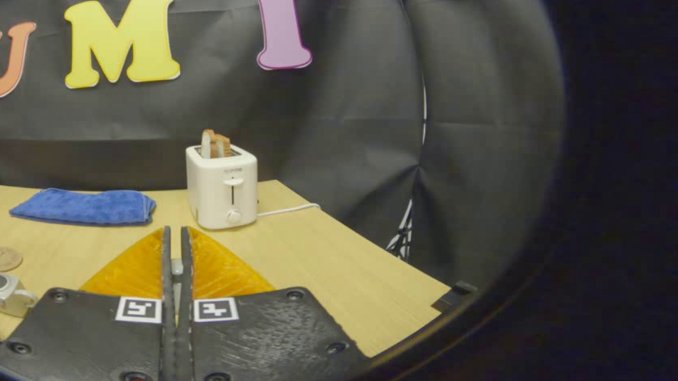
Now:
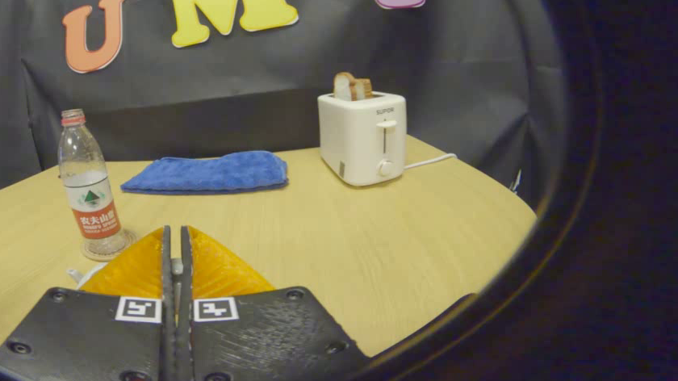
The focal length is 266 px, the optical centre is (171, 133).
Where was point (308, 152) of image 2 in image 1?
[178, 194]
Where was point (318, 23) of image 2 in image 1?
[197, 80]
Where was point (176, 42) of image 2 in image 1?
[68, 83]
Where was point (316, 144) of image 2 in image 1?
[185, 187]
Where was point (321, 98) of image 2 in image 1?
[188, 150]
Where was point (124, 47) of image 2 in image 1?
[23, 79]
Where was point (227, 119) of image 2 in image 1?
[104, 158]
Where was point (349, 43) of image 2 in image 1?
[223, 100]
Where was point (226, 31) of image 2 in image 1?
[113, 78]
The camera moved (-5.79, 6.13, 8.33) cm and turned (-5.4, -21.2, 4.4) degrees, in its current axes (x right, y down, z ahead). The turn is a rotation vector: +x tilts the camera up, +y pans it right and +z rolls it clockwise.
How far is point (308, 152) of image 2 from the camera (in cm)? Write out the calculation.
Match in image 1: (178, 194)
Lens distortion: too large to triangulate
Depth by eye ≈ 63.9 cm
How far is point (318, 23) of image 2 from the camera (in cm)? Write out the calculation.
Match in image 1: (197, 80)
Lens distortion: too large to triangulate
Depth by eye ≈ 54.2 cm
